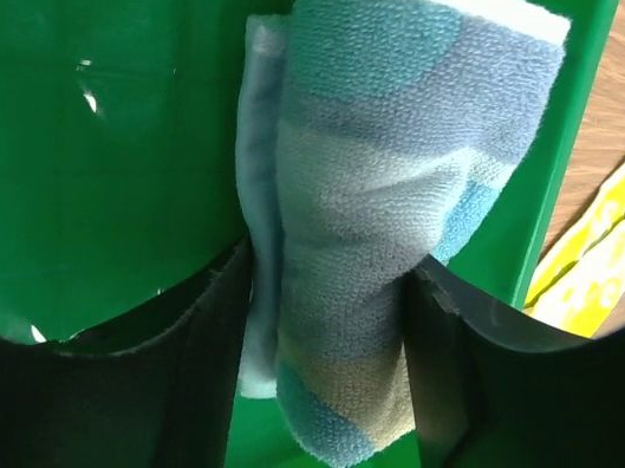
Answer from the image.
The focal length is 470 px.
Input: How much further along its pointing direction must the tool tip go to reach the level of the green tray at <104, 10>? In mm, please. No need to be exact.
Output: 20 millimeters
Input: How far across, left or right, is the towel at <422, 71> from the jaws? In mm, please. No need to be exact.
Output: Right: 21 millimeters
Input: How far do the fingertips need to slide left or right to match up with the green tray? In mm, please. No need to be exact.
Output: Left: 52 millimeters
